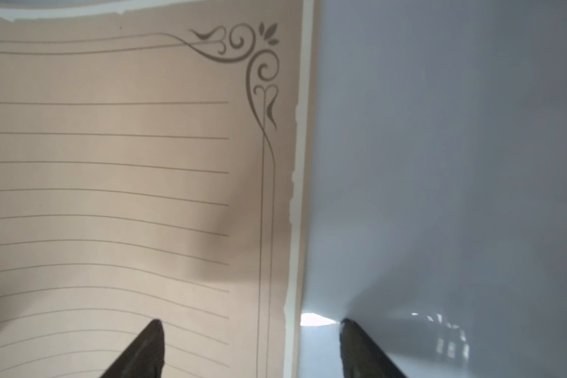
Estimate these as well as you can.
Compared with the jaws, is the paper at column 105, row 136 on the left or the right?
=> left
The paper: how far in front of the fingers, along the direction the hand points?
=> 4 centimetres
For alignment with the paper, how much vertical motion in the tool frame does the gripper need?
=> up by 6 centimetres
